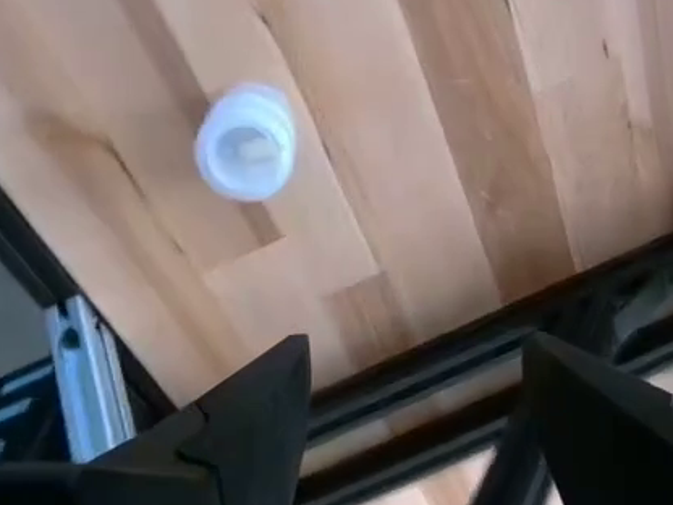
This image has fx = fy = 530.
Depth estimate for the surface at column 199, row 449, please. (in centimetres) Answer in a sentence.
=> The surface at column 199, row 449 is at a depth of 6.2 cm.
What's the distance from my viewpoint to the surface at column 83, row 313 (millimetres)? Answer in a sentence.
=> Seen from the camera, the surface at column 83, row 313 lies at a depth of 255 mm.
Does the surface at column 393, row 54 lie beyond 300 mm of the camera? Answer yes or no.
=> No
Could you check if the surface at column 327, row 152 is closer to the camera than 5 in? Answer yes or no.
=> No
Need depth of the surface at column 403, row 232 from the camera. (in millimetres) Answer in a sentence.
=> The surface at column 403, row 232 has a depth from the camera of 265 mm.
